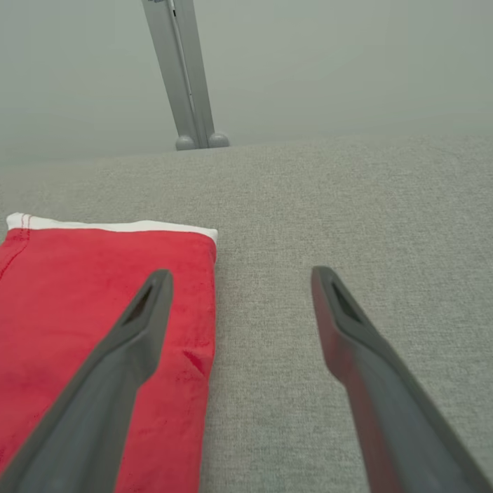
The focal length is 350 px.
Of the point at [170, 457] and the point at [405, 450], the point at [405, 450] is higher.
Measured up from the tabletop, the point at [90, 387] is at 0.132 metres.
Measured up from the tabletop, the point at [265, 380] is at 0.000 metres.
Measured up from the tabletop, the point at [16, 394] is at 0.040 metres.
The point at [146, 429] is 0.033 metres above the tabletop.
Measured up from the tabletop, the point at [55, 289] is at 0.043 metres.
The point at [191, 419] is 0.022 metres above the tabletop.
